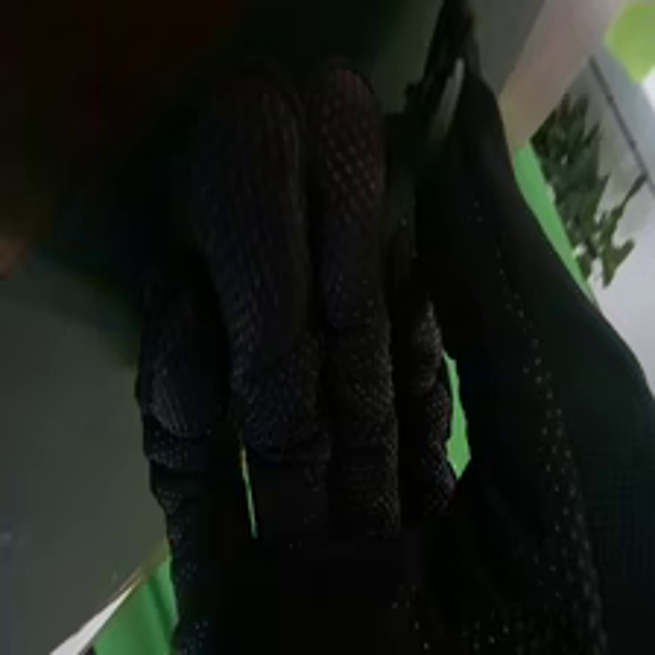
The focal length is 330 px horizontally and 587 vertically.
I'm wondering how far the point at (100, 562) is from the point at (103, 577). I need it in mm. About 35mm
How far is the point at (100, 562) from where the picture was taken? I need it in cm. About 26.4cm
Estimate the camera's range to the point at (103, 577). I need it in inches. About 11.4in
